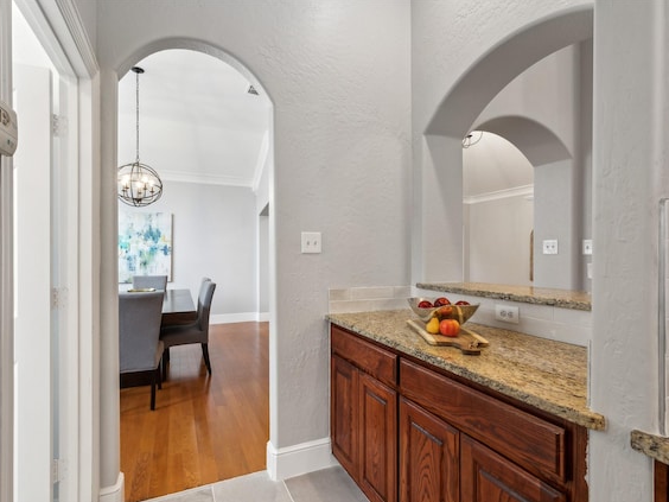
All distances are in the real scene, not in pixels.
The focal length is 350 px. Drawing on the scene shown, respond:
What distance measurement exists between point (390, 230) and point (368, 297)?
45 cm

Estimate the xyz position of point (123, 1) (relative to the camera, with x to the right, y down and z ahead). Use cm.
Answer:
(-102, -120, 163)

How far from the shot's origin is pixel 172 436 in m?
2.34

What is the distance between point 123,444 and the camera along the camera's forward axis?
7.26 feet

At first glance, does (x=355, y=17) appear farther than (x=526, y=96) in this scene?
No

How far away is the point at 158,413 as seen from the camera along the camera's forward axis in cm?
266

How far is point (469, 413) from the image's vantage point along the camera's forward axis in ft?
3.64

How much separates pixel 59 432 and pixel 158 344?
142cm

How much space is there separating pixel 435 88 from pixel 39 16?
6.19 ft

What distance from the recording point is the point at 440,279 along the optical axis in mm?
2270

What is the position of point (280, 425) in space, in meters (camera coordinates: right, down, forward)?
(-0.31, 0.98, 1.95)

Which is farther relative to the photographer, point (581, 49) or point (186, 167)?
point (186, 167)

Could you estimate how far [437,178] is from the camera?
224cm

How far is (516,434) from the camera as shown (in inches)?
37.9

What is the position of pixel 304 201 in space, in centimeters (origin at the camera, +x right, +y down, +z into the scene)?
(-18, -29, 202)

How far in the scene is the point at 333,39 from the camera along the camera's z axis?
214cm

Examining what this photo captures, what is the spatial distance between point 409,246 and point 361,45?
4.30 feet

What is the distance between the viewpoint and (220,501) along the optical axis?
1.74 meters

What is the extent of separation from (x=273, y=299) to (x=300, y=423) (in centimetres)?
74

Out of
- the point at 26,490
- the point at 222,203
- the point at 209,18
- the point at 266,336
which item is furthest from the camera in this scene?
the point at 222,203

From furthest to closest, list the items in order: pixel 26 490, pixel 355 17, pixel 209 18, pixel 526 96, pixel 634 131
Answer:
pixel 526 96
pixel 355 17
pixel 209 18
pixel 26 490
pixel 634 131

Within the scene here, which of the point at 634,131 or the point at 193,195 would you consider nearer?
the point at 634,131

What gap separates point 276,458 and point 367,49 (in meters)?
2.51
